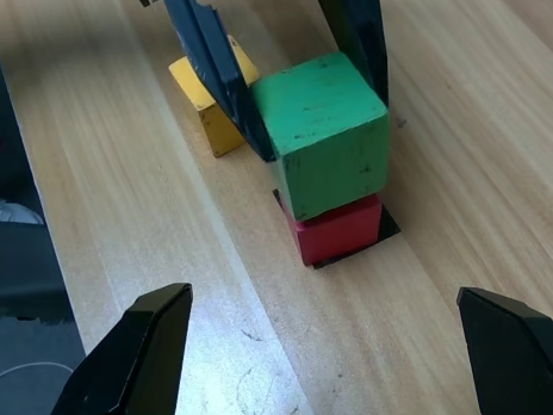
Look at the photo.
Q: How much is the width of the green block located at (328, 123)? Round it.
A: about 4 cm
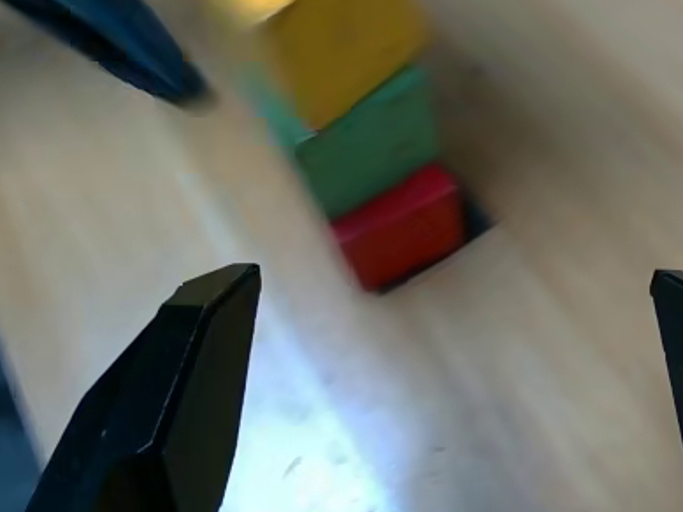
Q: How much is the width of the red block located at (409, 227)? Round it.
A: about 4 cm
